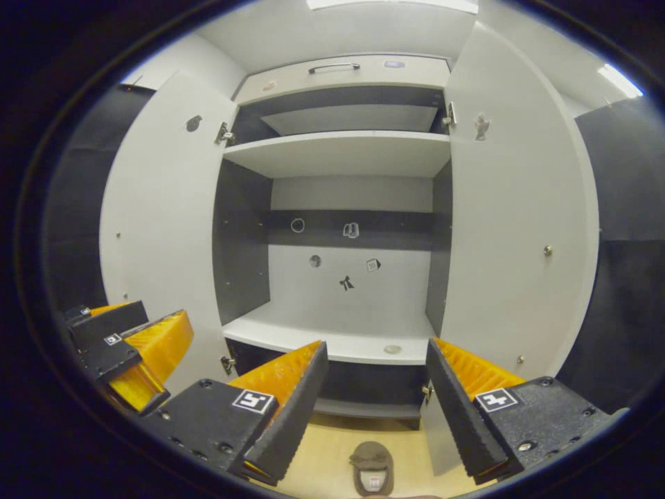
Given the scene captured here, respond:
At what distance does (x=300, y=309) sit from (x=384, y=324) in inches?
10.09

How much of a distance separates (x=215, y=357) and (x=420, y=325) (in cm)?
51.3

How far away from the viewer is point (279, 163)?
0.519 m

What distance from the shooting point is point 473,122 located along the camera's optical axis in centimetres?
20.2

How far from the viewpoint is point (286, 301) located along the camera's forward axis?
2.296ft

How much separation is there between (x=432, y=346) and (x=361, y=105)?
0.561 m

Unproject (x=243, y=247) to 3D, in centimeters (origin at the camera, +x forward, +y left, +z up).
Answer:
(57.3, 24.5, 0.9)

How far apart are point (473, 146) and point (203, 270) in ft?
1.704

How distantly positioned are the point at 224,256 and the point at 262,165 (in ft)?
0.923

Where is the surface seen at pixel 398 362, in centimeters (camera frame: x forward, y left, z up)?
(35.0, -11.4, -24.1)

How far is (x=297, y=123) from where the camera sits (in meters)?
0.554

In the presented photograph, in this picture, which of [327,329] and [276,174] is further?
[276,174]

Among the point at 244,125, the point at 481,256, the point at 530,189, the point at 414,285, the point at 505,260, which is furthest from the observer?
the point at 414,285

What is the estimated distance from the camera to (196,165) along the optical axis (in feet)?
1.150

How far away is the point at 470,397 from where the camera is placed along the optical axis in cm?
6.1

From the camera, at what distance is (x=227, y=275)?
496mm

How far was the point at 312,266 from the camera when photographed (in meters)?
0.678

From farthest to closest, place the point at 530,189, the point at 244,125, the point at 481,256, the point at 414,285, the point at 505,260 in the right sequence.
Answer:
the point at 414,285, the point at 244,125, the point at 481,256, the point at 505,260, the point at 530,189

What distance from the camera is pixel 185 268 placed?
0.348 metres

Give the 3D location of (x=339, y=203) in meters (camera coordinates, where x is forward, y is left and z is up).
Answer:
(0.656, -0.019, 0.157)

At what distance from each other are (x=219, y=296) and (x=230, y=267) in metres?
0.089

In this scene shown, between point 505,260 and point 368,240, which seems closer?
point 505,260
